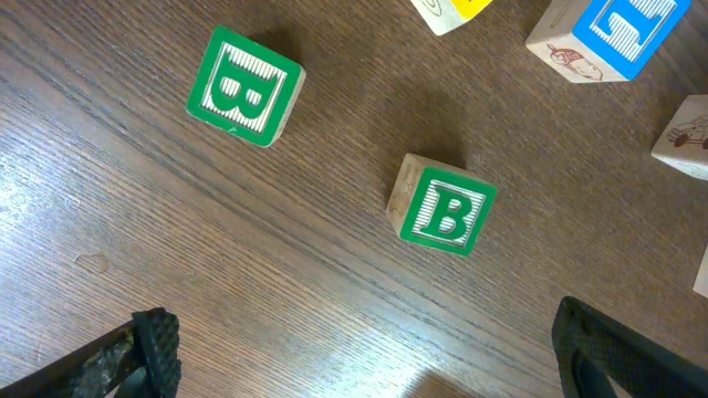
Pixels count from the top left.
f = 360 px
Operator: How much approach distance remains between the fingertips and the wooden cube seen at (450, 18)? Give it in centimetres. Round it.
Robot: About 7 cm.
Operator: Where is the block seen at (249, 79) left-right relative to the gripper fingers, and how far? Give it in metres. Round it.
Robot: Left by 0.03 m.
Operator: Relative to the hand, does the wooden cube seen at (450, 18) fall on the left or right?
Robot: Right.
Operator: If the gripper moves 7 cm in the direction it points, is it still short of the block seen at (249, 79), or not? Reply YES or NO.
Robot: NO.
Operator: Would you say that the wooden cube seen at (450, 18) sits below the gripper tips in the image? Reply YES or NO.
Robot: NO.
